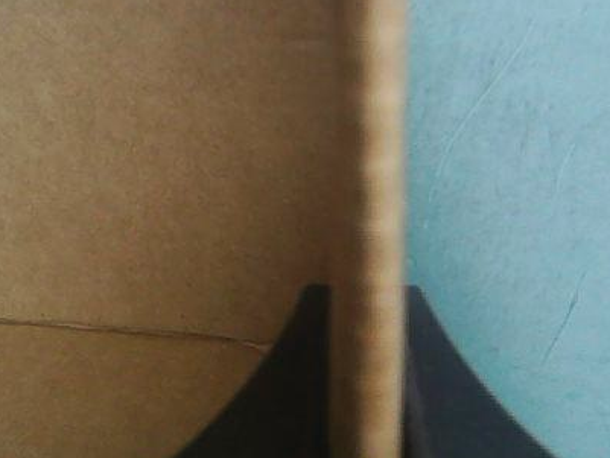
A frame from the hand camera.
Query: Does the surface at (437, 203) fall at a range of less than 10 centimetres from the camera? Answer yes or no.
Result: no
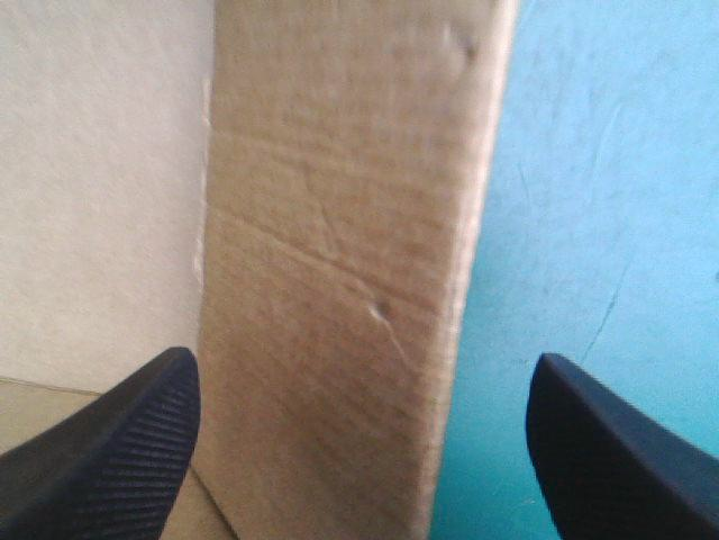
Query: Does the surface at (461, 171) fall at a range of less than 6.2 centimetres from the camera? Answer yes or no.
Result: no
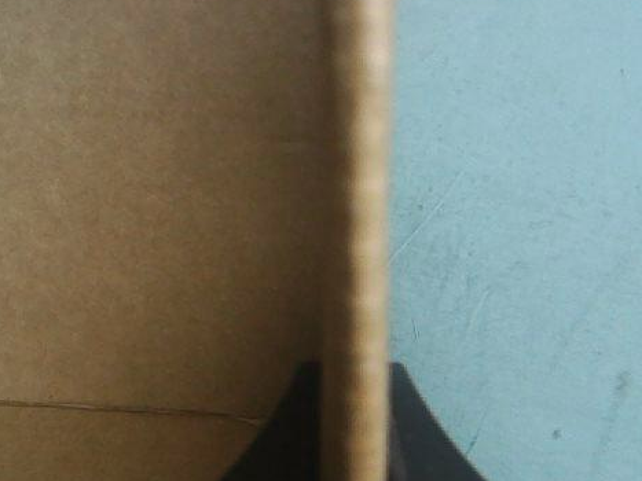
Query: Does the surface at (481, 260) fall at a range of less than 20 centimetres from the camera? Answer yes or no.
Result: no
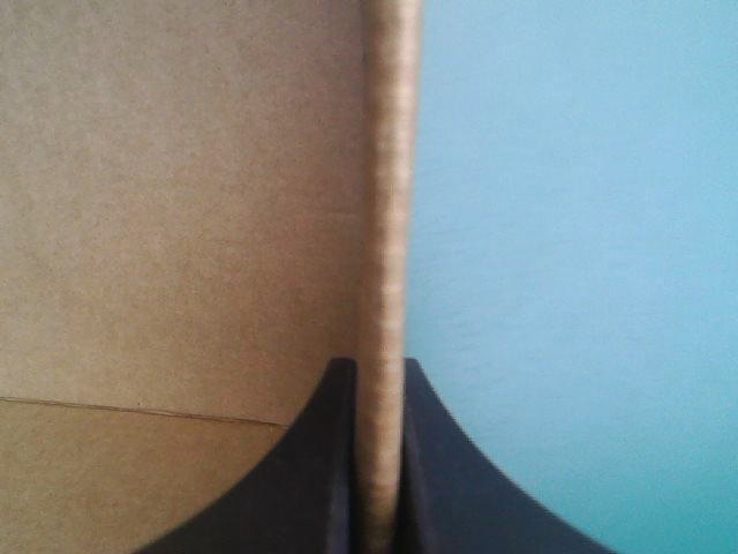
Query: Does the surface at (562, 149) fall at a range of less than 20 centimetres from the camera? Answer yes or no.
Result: no
